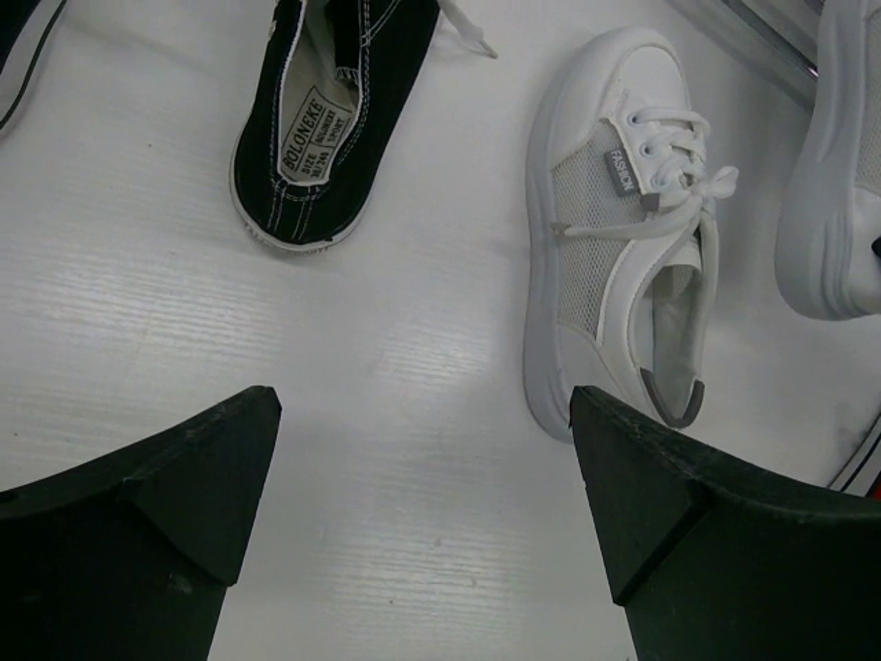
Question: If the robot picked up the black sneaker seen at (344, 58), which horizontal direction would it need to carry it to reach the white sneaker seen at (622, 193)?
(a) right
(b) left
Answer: a

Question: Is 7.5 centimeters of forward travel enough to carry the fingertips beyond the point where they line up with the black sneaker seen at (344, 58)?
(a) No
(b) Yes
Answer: a

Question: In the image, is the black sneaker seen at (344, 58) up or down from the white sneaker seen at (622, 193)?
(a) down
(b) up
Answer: b

